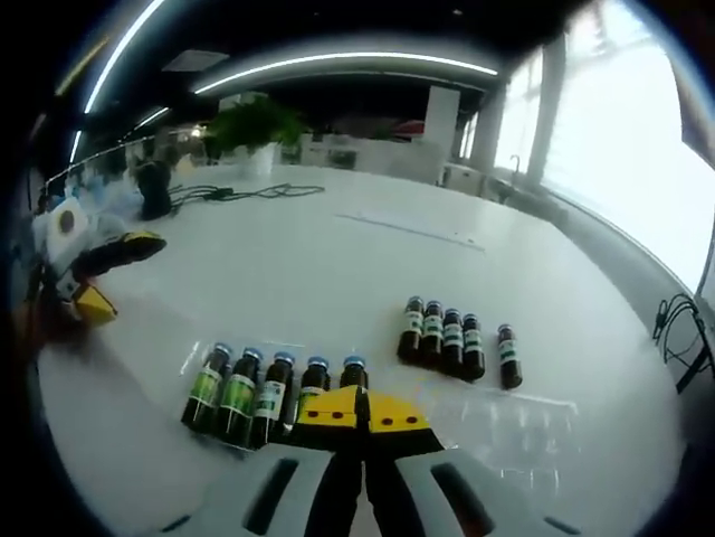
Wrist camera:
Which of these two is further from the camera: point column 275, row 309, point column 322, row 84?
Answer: point column 322, row 84
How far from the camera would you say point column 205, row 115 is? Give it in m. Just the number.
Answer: 3.688
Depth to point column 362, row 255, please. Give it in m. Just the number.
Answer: 0.324
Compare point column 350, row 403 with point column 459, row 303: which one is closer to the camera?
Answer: point column 350, row 403
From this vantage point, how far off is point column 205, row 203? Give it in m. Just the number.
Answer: 0.484
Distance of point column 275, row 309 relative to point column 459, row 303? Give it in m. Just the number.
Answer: 0.195
